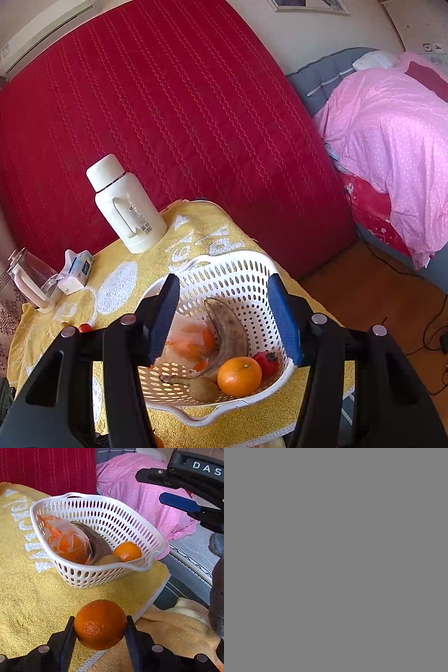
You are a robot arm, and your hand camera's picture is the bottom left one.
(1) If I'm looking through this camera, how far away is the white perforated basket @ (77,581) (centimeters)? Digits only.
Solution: 16.1
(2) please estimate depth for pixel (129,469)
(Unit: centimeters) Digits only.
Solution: 118.5
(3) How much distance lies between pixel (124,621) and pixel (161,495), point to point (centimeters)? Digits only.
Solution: 17.4
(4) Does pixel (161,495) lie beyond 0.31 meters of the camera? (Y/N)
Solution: N
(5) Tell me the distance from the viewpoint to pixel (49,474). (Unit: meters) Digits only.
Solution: 0.786
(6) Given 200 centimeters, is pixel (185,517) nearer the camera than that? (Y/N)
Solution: Y
